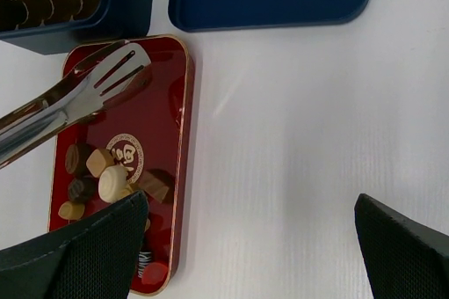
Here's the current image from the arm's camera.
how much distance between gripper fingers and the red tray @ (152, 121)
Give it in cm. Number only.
22.0
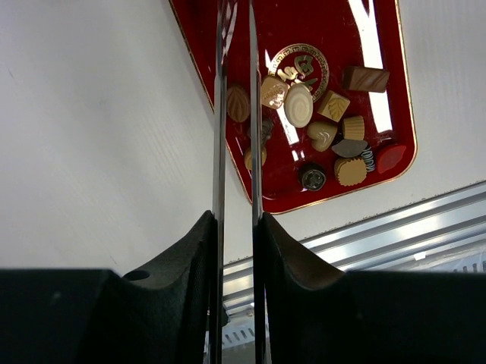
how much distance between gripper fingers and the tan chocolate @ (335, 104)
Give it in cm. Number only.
16.5
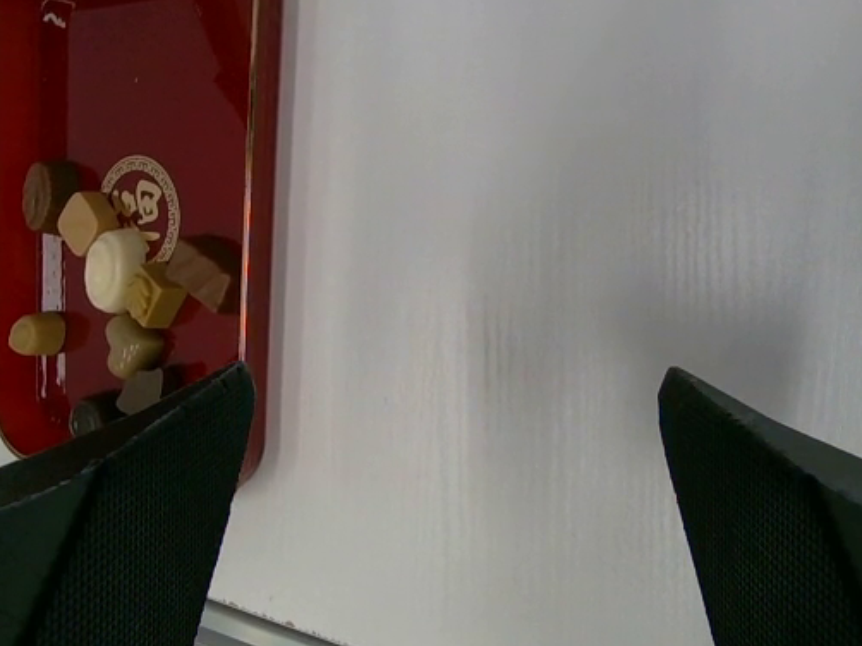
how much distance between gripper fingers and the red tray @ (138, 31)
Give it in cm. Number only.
24.5
